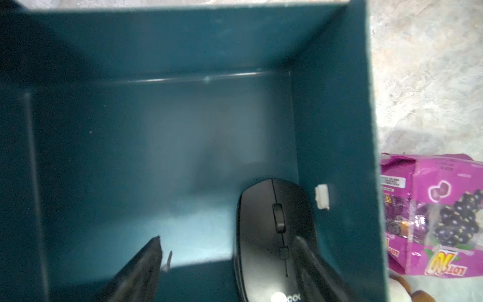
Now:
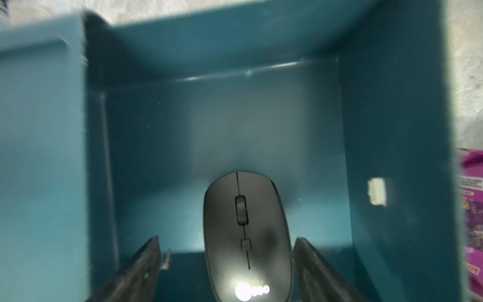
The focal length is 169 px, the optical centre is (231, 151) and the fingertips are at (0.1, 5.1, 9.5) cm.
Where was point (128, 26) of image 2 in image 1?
[62, 13]
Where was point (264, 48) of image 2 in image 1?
[222, 55]
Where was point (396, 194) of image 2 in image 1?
[336, 199]
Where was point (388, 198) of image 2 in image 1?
[330, 203]
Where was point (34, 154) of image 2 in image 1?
out of view
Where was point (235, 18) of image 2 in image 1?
[189, 21]
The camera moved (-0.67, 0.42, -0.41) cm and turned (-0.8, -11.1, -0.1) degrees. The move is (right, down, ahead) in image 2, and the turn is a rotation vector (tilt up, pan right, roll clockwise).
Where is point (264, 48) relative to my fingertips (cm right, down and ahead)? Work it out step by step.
Same point in image 1: (222, 55)
Lens distortion: small
With the camera's turn undone = (222, 55) rotated by (0.8, 11.1, 0.1) degrees = (255, 51)
Disparity in x = 255 - 264 = -9 px, too small to triangulate
Depth ≈ 11.7 cm
Right of the camera ≈ 2.3 cm
Down from the camera ≈ -6.6 cm
Offset = (right, down, depth) - fingertips = (2.3, -6.6, 11.7) - (0.1, 5.1, 9.5) = (2.2, -11.7, 2.2) cm
Between the fingers? no
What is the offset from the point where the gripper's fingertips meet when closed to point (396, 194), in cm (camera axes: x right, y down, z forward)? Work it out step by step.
Same point in image 1: (336, 199)
Lens distortion: small
With the camera's turn undone = (336, 199) rotated by (0.8, 11.1, 0.1) degrees = (388, 204)
Disparity in y = 204 - 194 = 10 px
Pixels from centre = 204 - 151 = 53 px
Depth = (focal length × move down - pixels from centre × move ahead) / disparity = (169 × 0.42 - 53 × (-0.41)) / 10 = (70.98 - (-21.73)) / 10 = 92.71 / 10 = 9.3 cm
Right of the camera ≈ 9.1 cm
Down from the camera ≈ 2.2 cm
Offset = (right, down, depth) - fingertips = (9.1, 2.2, 9.3) - (0.1, 5.1, 9.5) = (9.0, -2.9, -0.2) cm
Between the fingers? no
